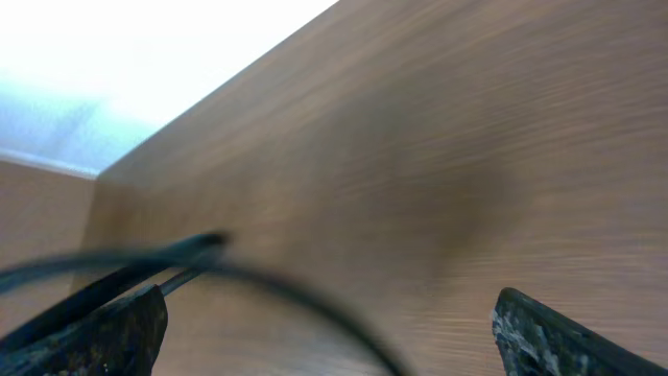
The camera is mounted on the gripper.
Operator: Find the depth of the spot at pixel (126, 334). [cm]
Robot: 7.6 centimetres
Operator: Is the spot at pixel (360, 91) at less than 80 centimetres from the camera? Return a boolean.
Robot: true
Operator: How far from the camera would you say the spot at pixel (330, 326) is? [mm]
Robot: 292 millimetres
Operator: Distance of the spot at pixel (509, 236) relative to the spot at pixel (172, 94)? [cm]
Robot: 58.2 centimetres
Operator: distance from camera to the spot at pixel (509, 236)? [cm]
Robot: 21.5 centimetres
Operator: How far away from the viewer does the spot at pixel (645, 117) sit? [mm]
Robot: 185 millimetres
